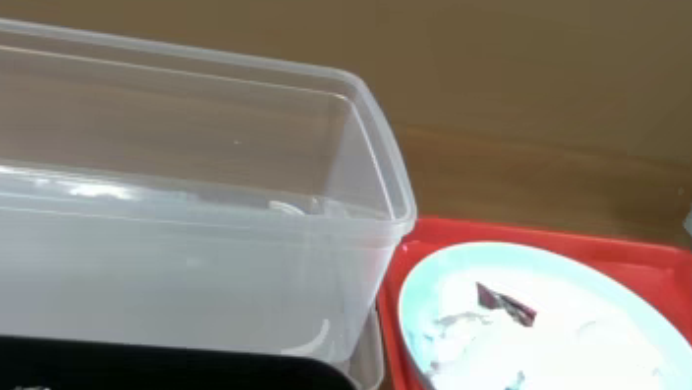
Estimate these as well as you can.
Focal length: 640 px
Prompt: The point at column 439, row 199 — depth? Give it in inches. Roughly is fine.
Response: ~21 inches

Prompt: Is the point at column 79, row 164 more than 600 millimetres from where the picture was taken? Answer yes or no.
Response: no

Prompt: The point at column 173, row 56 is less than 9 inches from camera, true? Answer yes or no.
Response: no

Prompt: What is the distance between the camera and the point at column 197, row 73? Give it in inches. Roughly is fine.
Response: ~16 inches

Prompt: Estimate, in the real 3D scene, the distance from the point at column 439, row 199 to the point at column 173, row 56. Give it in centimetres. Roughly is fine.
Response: ~24 centimetres

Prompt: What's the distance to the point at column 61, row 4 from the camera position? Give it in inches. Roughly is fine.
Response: ~21 inches

